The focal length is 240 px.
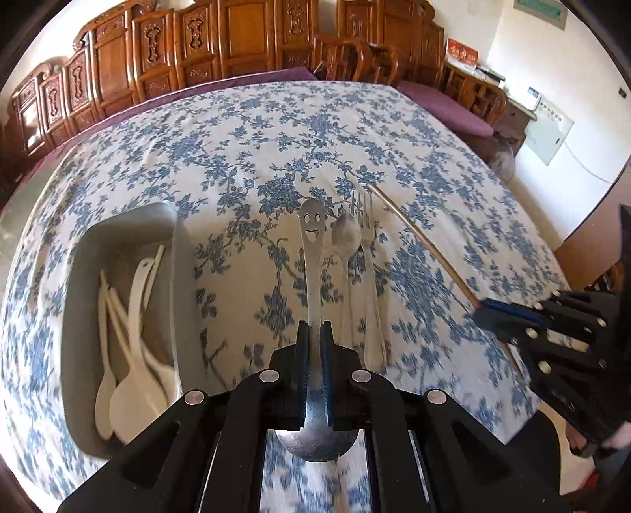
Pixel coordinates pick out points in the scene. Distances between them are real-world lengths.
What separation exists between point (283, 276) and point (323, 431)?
0.143 m

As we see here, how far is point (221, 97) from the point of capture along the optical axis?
43.1 centimetres

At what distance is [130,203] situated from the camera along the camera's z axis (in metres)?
0.248

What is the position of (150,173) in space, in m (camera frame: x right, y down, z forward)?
(-0.238, -0.137, 0.271)

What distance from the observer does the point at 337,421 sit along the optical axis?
66 mm

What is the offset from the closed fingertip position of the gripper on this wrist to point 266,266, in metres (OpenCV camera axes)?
(-0.044, -0.037, 0.086)

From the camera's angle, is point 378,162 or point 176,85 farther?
point 176,85

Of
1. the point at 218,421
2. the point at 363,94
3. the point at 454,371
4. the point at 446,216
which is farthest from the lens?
the point at 363,94

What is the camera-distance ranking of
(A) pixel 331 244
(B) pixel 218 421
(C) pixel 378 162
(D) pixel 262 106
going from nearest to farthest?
(B) pixel 218 421, (A) pixel 331 244, (C) pixel 378 162, (D) pixel 262 106

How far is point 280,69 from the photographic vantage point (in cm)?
89.1

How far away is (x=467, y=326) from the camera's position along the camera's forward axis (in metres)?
0.201

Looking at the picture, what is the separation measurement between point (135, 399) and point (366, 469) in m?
0.182

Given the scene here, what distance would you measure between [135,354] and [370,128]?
462 millimetres

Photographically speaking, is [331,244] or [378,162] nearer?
[331,244]

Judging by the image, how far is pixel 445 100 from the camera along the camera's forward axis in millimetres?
872

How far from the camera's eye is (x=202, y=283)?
0.664 feet

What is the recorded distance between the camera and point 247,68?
842 mm

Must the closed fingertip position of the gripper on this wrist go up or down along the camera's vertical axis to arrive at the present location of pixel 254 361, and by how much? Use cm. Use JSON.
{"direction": "down", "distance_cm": 3.7}

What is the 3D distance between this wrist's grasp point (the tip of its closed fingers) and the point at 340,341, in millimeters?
65

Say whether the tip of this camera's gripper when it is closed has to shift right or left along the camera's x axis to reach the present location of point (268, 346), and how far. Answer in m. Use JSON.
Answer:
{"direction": "left", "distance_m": 0.036}

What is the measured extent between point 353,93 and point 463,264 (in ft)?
1.631

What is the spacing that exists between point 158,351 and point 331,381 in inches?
6.48

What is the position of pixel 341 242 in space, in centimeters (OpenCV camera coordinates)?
(2.6, -2.6, 23.7)

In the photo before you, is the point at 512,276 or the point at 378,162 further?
the point at 378,162

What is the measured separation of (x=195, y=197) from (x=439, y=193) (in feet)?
1.055

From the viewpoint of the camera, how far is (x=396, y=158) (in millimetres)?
330

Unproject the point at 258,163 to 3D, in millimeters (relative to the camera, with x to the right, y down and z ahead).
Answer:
(-74, -139, 294)
